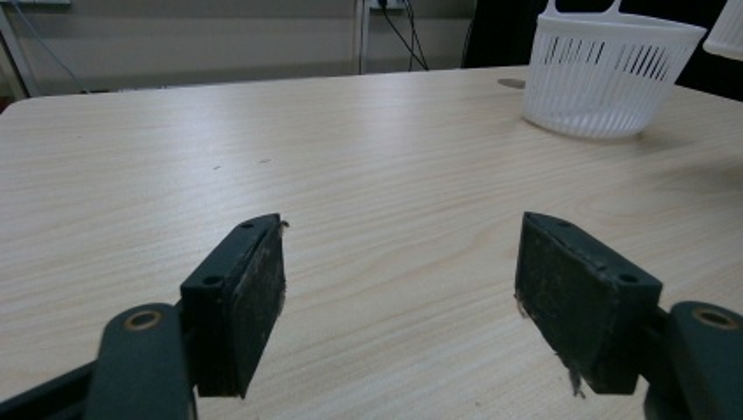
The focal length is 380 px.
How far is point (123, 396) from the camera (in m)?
0.044
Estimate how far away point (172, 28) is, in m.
1.290
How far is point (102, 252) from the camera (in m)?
0.184
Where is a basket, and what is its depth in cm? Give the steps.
Location: (603, 79)
Endpoints: (533, 48), (668, 93)
Apparent size = √((668 - 533)² + (93 - 48)²) = 142 px
Real size ≈ 12.4 cm
Depth = focal length · real size / apparent size = 380 · 12.4 / 142 = 33.2 cm
